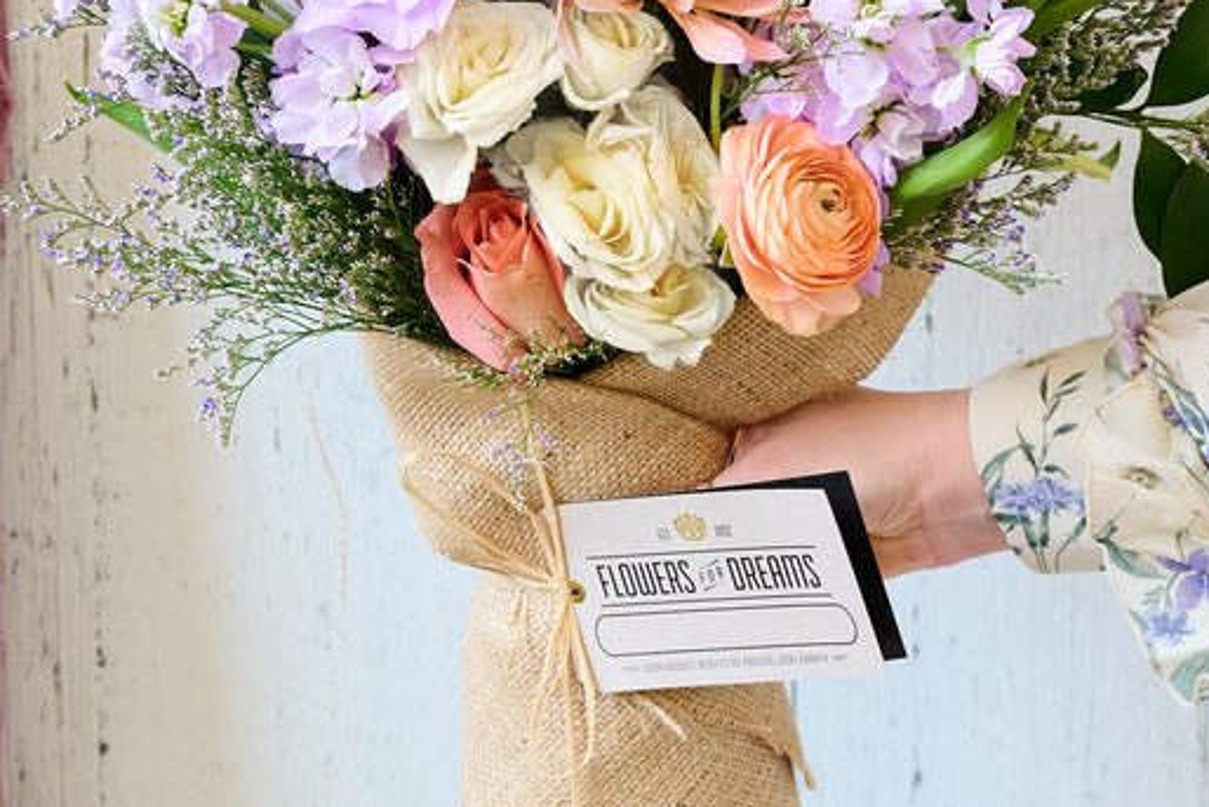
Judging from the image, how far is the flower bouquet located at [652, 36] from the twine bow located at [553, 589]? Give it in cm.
Roughly 18.1 centimeters.
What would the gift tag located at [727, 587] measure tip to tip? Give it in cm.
Roughly 8.7 centimeters.
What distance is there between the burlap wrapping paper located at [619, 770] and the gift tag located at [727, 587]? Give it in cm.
Roughly 6.4 centimeters.
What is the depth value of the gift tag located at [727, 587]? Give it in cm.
Roughly 76.9 centimeters.
